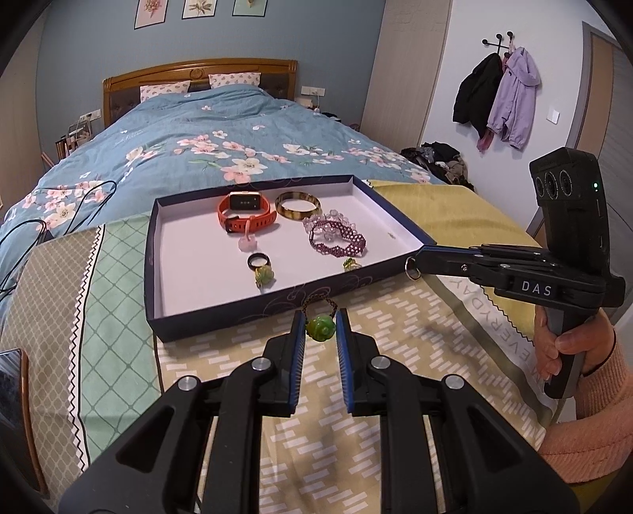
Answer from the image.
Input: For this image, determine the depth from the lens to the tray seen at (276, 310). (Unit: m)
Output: 0.20m
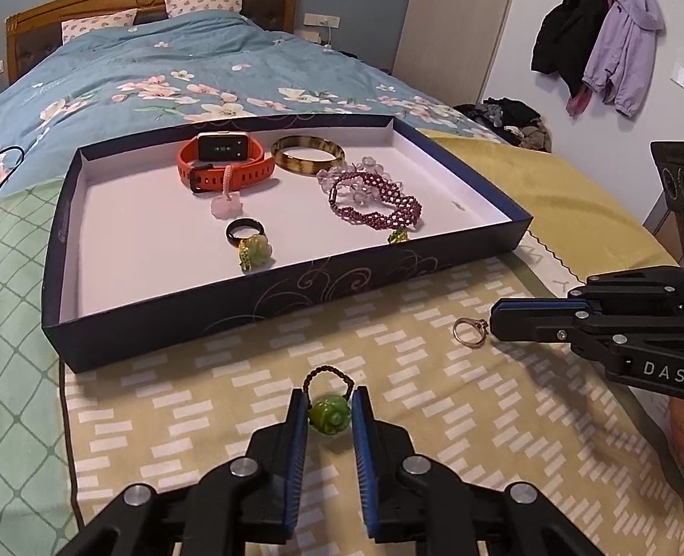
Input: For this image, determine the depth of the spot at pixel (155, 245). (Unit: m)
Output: 0.18m
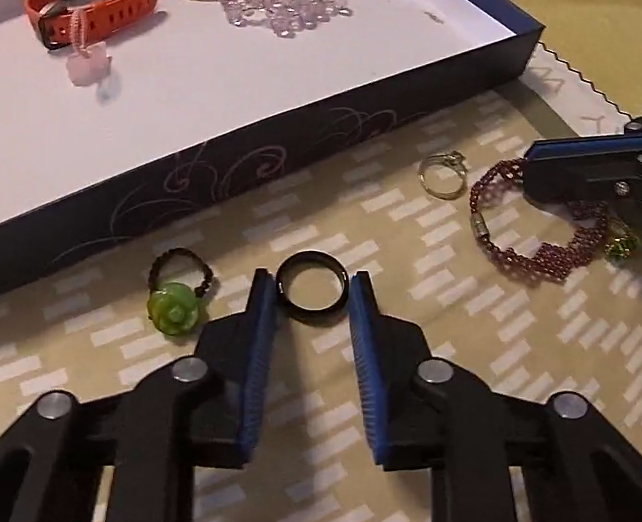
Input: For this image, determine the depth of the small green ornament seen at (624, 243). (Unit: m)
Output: 0.15m
